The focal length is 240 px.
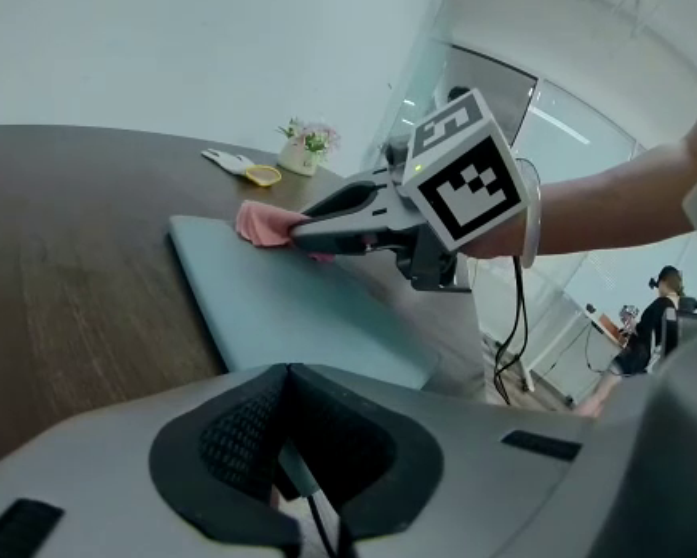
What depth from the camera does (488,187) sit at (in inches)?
5.75

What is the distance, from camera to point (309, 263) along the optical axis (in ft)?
0.776

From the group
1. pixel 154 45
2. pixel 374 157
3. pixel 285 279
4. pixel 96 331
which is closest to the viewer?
pixel 96 331

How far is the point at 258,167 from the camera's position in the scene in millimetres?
388

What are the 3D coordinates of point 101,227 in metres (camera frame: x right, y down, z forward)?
(-0.212, -0.040, 0.137)

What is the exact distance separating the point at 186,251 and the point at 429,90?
8.933ft

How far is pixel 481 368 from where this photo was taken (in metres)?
0.279

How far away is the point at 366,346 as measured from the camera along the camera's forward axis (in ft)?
0.601

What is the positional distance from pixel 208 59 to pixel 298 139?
349 mm

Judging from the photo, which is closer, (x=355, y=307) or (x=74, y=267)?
(x=74, y=267)

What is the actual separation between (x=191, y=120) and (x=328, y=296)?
681 millimetres

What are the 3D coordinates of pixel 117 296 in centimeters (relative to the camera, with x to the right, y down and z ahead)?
(-14.6, 1.6, 11.1)

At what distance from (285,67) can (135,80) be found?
0.540 metres

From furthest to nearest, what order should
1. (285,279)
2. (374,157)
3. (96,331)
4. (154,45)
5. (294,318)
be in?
(374,157) > (154,45) > (285,279) > (294,318) > (96,331)

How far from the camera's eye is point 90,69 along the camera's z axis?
19.7 centimetres

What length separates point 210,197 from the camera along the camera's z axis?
0.280 meters

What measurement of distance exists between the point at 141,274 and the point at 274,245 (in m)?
0.123

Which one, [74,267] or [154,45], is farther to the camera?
[154,45]

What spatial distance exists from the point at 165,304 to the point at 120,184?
8.24 inches

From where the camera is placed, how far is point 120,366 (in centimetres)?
8.8

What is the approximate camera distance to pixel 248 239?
0.213m

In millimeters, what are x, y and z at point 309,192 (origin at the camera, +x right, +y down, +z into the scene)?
(-87, -203, 537)

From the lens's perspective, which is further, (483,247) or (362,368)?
(483,247)
